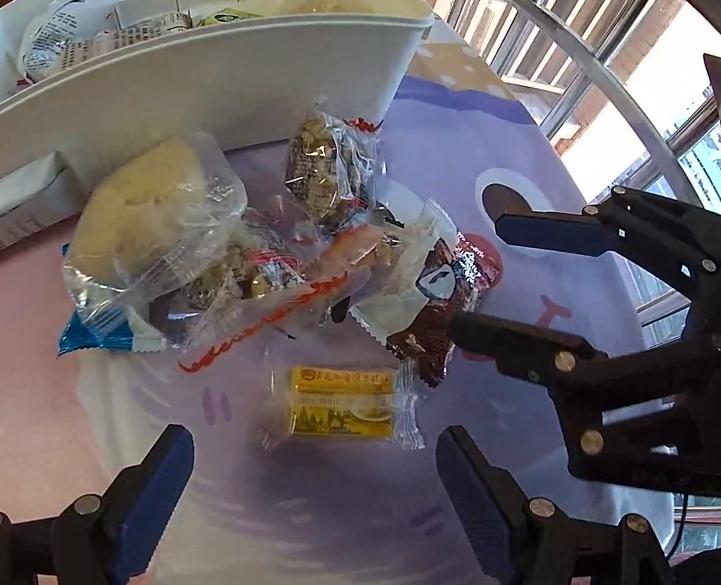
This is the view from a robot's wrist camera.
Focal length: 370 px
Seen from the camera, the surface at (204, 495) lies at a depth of 12.8 centimetres.
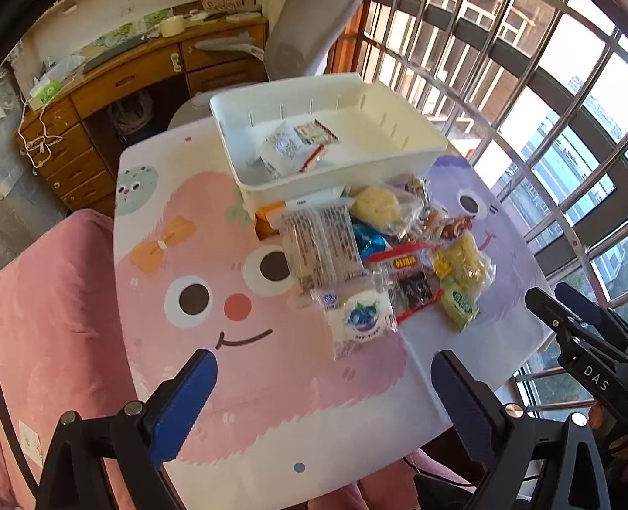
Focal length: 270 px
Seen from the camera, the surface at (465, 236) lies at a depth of 33.1 centimetres.
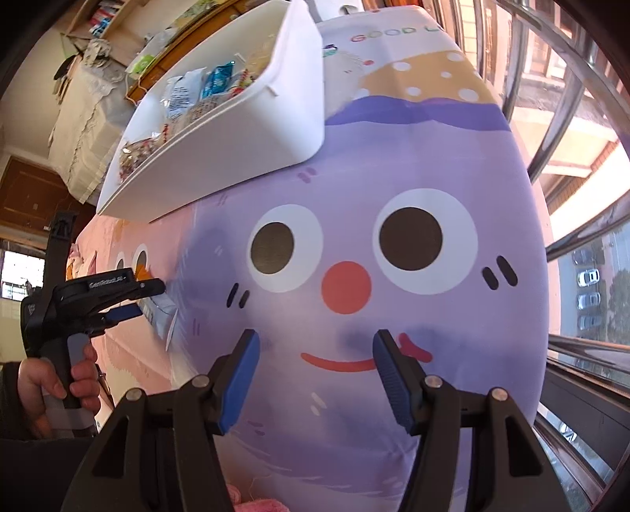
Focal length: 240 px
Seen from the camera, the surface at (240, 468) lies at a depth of 16.7 centimetres.
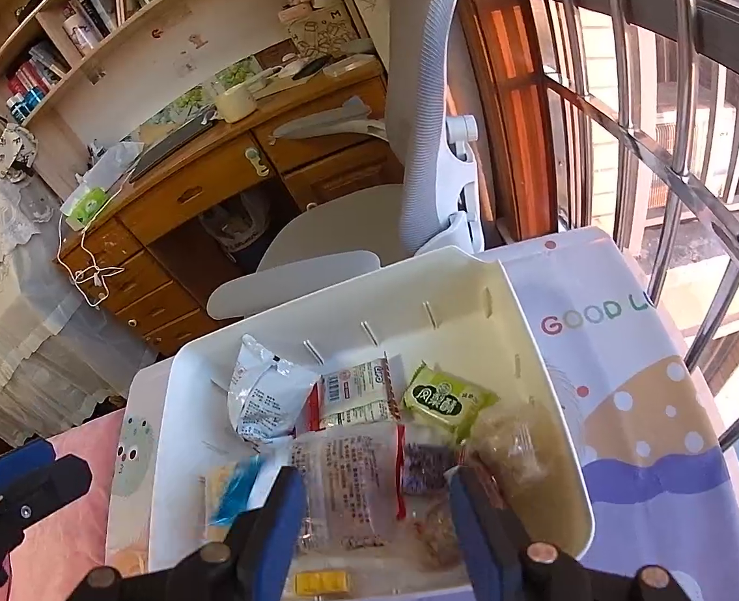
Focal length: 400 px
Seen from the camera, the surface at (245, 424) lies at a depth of 32.7 centimetres.
